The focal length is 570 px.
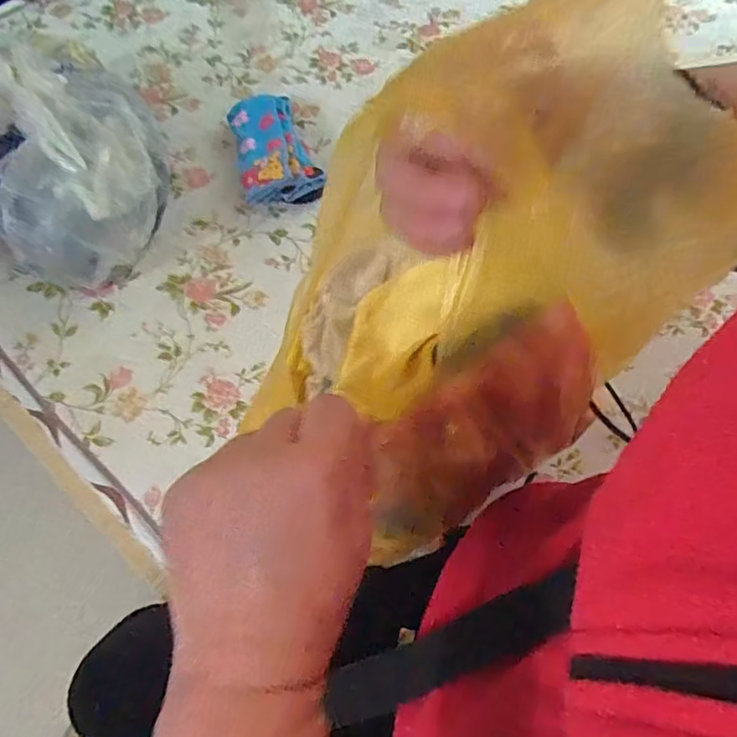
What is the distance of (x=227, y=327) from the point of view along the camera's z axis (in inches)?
24.80

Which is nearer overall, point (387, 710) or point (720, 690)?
point (720, 690)

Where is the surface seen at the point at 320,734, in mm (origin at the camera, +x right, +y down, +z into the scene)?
(-16, 125, 195)

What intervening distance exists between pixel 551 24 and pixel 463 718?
33.3 cm

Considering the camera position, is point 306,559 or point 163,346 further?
point 163,346

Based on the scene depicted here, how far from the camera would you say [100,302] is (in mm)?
626

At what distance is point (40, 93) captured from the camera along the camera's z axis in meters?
0.542

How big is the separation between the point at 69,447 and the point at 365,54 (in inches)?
26.68

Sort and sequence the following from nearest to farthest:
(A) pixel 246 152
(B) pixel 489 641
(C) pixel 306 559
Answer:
1. (C) pixel 306 559
2. (B) pixel 489 641
3. (A) pixel 246 152

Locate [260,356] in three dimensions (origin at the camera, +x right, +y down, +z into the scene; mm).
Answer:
(-116, -13, 613)

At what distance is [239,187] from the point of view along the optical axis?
71.3cm

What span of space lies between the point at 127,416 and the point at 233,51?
0.560 m

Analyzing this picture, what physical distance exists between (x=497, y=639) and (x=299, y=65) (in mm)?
795

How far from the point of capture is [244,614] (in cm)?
19.8

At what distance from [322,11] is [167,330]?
1.920 ft

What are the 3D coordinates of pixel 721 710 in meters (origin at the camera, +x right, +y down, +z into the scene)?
(0.083, 0.081, 0.135)

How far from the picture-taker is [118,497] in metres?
0.538

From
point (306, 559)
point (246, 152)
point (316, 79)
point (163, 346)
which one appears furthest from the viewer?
point (316, 79)

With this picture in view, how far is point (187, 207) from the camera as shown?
27.57 inches

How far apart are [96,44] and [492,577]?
866mm

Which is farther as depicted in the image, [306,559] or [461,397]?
[461,397]

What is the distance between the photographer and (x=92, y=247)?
0.570 m

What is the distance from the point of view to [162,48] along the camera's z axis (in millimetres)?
812
